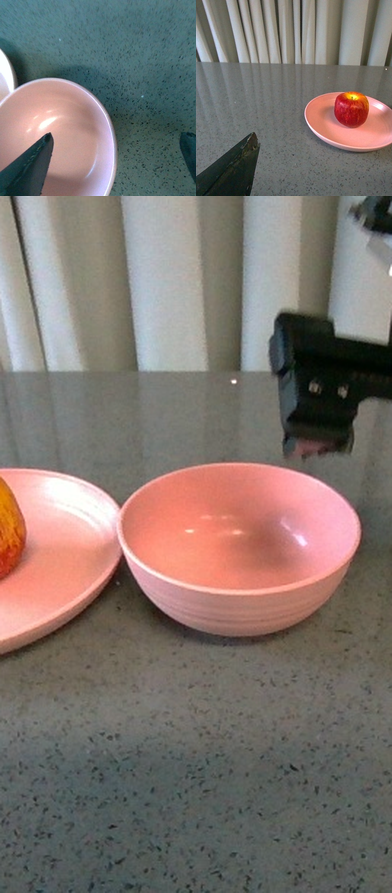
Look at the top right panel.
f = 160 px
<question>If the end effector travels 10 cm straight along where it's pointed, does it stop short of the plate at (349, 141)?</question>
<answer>Yes</answer>
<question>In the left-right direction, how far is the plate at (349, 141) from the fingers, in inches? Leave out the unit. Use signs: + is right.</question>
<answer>+2.7</answer>
